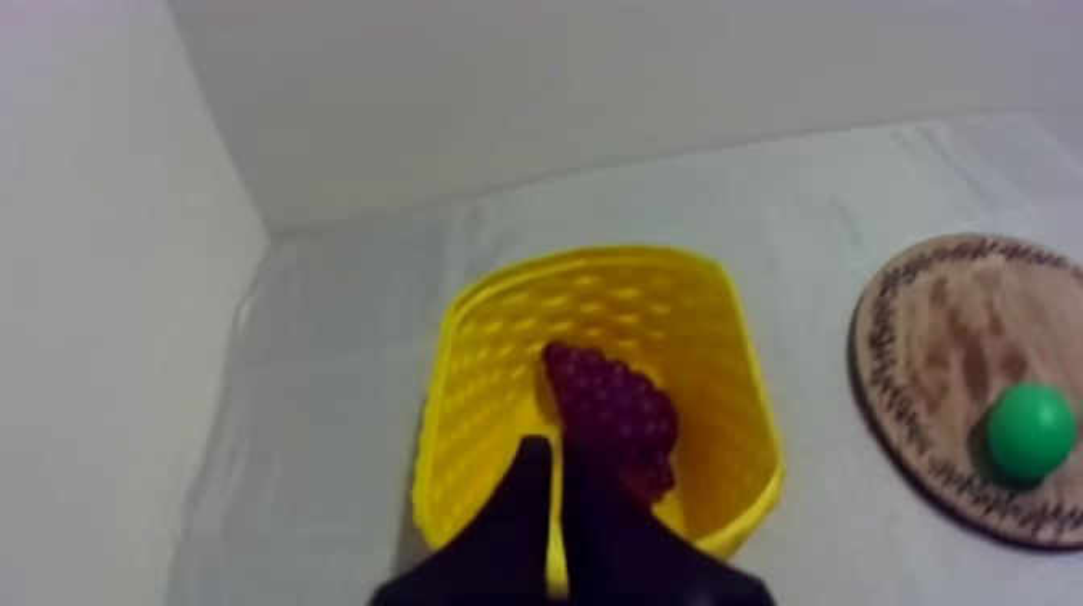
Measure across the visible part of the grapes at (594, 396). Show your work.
True size ≈ 11.8 cm
Edge pixels: (542, 353), (670, 459)
Size in the image = sqrt((670 - 542)^2 + (459 - 353)^2) = 166 px
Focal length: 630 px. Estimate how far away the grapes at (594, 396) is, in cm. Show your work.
Distance from the camera = focal length * true size / size in the image = 630 * 11.8 / 166 = 44.8 cm
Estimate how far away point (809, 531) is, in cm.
36.9
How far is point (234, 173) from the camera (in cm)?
68.7
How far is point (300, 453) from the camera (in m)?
0.499
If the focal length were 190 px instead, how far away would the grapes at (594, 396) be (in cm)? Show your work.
Distance from the camera = focal length * true size / size in the image = 190 * 11.8 / 166 = 13.5 cm
